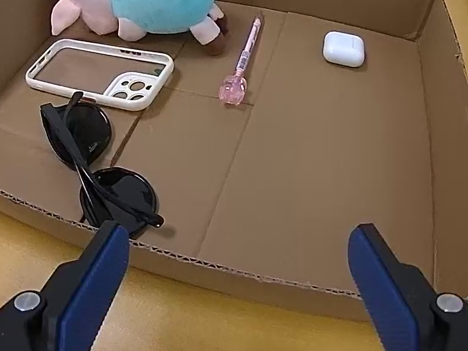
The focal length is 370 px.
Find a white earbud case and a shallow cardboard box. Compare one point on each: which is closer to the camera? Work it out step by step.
White earbud case: pixel (344, 50), depth ≈ 36.1 cm
Shallow cardboard box: pixel (452, 95), depth ≈ 27.5 cm
Depths: 27.5 < 36.1
Closer to the camera: shallow cardboard box
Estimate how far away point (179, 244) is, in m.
0.241
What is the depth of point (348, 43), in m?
0.365
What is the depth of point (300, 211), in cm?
26.1
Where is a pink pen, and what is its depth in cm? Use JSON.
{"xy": [244, 65], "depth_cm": 35.2}
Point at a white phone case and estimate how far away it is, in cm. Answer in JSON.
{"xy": [100, 74], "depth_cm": 34.6}
